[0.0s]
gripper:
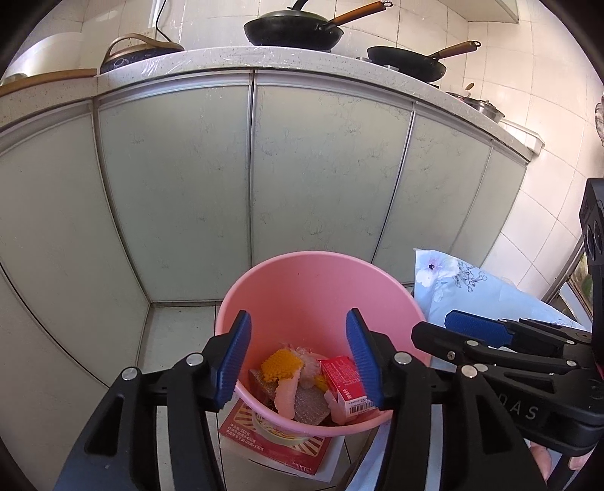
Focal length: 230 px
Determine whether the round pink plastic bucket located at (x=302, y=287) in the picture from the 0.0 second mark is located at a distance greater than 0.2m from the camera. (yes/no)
Yes.
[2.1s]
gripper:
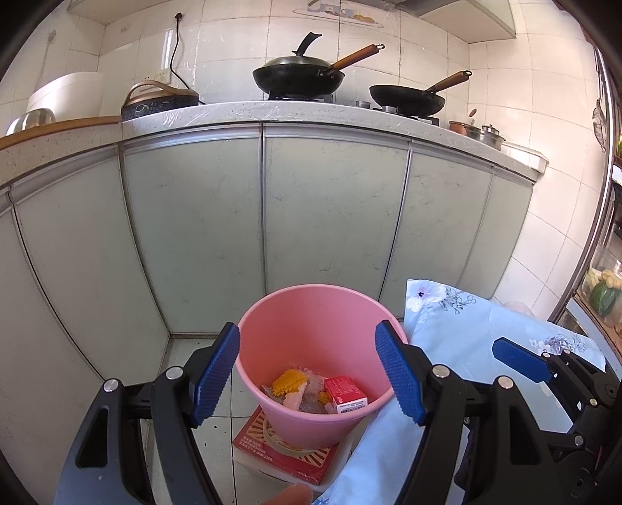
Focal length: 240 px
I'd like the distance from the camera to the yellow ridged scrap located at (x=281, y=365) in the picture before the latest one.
The yellow ridged scrap located at (x=281, y=365) in the picture before the latest one has a depth from the camera of 0.317m.
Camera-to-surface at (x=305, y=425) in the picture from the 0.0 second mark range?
Looking through the camera, the surface at (x=305, y=425) in the picture from the 0.0 second mark is about 0.139m away.
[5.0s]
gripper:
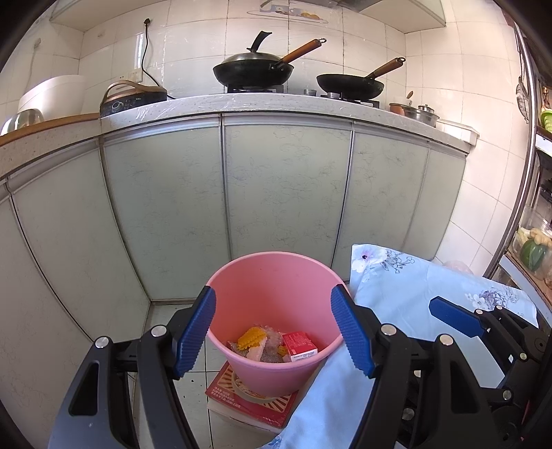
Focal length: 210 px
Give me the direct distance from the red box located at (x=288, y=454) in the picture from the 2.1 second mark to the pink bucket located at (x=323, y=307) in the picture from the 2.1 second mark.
The direct distance between the red box located at (x=288, y=454) in the picture from the 2.1 second mark and the pink bucket located at (x=323, y=307) in the picture from the 2.1 second mark works out to 0.281m.
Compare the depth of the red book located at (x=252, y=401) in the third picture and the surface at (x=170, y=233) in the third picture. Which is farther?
As for the red book located at (x=252, y=401) in the third picture and the surface at (x=170, y=233) in the third picture, the farther away is the surface at (x=170, y=233) in the third picture.
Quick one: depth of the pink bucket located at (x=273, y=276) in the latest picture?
Looking through the camera, the pink bucket located at (x=273, y=276) in the latest picture is about 0.403m away.
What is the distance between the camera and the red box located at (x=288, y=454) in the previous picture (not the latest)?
The z-distance from the camera to the red box located at (x=288, y=454) in the previous picture (not the latest) is 0.325m.
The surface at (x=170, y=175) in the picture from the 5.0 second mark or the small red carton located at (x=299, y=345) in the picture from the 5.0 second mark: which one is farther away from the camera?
Between the surface at (x=170, y=175) in the picture from the 5.0 second mark and the small red carton located at (x=299, y=345) in the picture from the 5.0 second mark, the one lying at greater depth is the surface at (x=170, y=175) in the picture from the 5.0 second mark.
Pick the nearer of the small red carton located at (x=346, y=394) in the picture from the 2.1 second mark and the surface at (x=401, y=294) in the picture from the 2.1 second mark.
Looking at the small red carton located at (x=346, y=394) in the picture from the 2.1 second mark and the surface at (x=401, y=294) in the picture from the 2.1 second mark, what sits nearer the lens is the small red carton located at (x=346, y=394) in the picture from the 2.1 second mark.
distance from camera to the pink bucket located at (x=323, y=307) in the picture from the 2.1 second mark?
The distance between the lens and the pink bucket located at (x=323, y=307) in the picture from the 2.1 second mark is 0.391m.
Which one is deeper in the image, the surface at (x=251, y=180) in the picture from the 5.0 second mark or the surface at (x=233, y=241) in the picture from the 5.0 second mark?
Of the surface at (x=233, y=241) in the picture from the 5.0 second mark and the surface at (x=251, y=180) in the picture from the 5.0 second mark, the one with the larger depth is the surface at (x=233, y=241) in the picture from the 5.0 second mark.
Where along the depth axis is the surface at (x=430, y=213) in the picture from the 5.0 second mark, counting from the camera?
The camera is separated from the surface at (x=430, y=213) in the picture from the 5.0 second mark by 0.831m.
